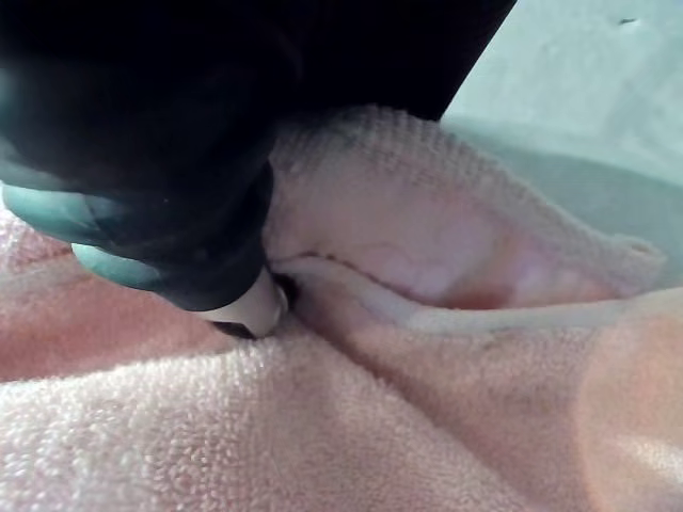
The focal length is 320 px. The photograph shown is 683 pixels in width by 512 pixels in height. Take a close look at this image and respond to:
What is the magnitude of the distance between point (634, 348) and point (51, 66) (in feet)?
0.567

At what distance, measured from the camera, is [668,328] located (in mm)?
117

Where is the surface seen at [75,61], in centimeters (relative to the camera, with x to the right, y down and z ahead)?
(-3.0, -2.4, 3.7)

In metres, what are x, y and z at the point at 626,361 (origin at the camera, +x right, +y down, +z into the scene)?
(0.107, 0.034, 0.116)

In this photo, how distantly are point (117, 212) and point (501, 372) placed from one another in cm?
11.3

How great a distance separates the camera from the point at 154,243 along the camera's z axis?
0.063 metres

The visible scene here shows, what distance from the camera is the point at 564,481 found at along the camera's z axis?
104 millimetres

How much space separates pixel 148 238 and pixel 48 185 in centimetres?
1.7

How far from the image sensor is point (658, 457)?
0.107 m

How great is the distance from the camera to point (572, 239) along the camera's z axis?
114 millimetres

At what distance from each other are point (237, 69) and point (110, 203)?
31mm

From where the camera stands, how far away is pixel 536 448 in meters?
0.105

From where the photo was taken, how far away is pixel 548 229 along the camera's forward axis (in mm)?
111

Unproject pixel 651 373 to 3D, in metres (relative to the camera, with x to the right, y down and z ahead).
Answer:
(0.116, 0.039, 0.115)

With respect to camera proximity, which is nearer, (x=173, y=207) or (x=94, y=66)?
(x=94, y=66)

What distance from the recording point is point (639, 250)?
0.394ft

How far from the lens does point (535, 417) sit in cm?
10.8
